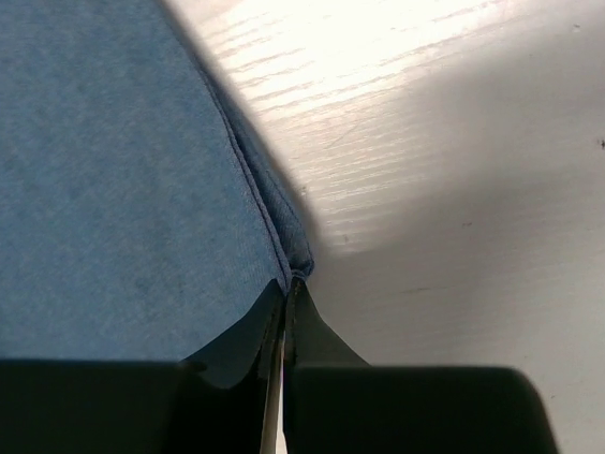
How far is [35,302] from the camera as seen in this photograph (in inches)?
7.76

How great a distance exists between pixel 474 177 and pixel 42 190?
0.555 feet

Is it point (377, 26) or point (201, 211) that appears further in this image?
point (201, 211)

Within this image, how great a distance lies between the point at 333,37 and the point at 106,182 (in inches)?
4.05

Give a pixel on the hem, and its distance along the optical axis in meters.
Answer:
(300, 262), 0.154 meters

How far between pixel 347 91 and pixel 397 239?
0.170 feet

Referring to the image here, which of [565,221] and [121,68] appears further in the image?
[121,68]

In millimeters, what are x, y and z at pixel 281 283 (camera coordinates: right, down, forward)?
(-8, 21, 154)

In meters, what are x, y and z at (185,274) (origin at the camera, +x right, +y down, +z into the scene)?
(-0.048, 0.019, 0.171)

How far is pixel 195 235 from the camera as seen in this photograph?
0.537ft

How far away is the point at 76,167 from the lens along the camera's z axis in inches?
6.64

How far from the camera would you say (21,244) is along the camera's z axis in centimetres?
18.9

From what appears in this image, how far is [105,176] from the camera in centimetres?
16.6

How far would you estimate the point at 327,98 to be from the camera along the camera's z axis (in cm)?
13.6

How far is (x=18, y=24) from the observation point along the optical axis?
15.5cm

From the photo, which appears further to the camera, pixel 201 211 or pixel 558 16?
pixel 201 211

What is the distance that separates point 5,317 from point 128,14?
158 mm

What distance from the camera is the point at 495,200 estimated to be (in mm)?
132
